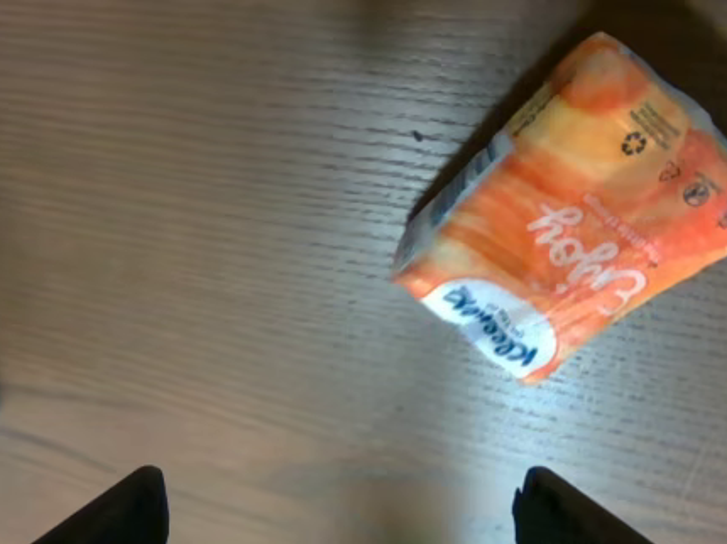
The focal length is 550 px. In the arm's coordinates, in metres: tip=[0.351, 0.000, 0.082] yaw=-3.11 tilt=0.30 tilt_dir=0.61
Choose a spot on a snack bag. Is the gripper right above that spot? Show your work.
Snack bag: at (609, 196)
Where the gripper would land: (395, 292)
Error right in the image ≈ 0.043 m
Error up in the image ≈ 0.036 m
Image right, in the arm's axes = (cos(yaw), sin(yaw)) = (cos(-3.11), sin(-3.11)) = (-1.000, -0.032)
Image up, in the arm's axes = (-sin(yaw), cos(yaw)) = (0.032, -1.000)
Move = error right × image right + error up × image up = 0.043 × (-1.000, -0.032) + 0.036 × (0.032, -1.000) = (-0.042, -0.037) m
Goal = tip + move = (0.351, 0.000) + (-0.042, -0.037) = (0.309, -0.037) m
Distance to move = √((-0.042)² + (-0.037)²) = 0.056 m
Lined up (within 0.02 m)? 0.056 ≥ 0.02, so no
